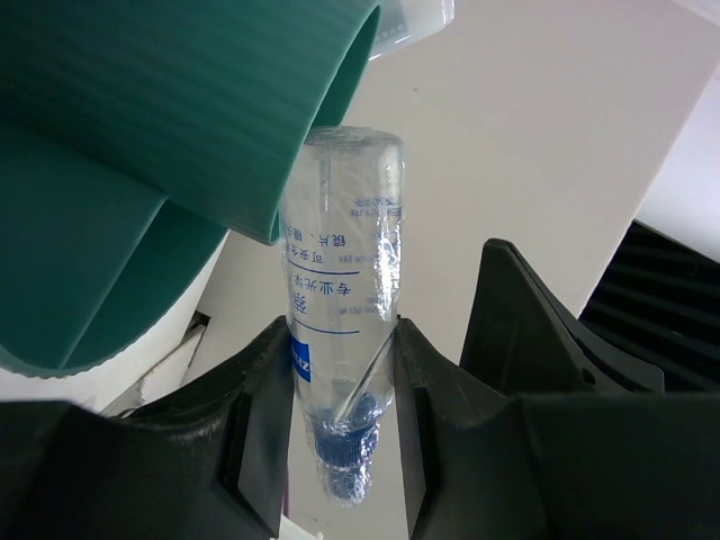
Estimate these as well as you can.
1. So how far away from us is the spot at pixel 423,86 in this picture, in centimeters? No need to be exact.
67
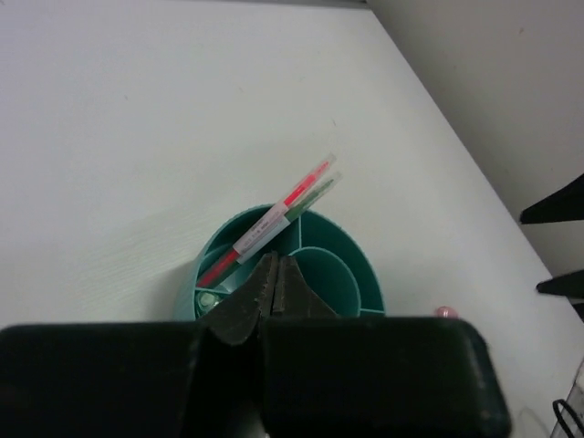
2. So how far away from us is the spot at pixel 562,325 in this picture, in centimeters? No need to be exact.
55
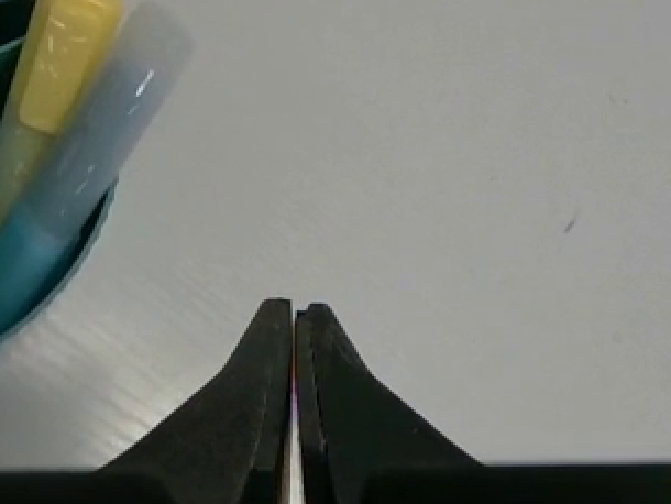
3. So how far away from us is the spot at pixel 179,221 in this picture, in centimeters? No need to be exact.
35
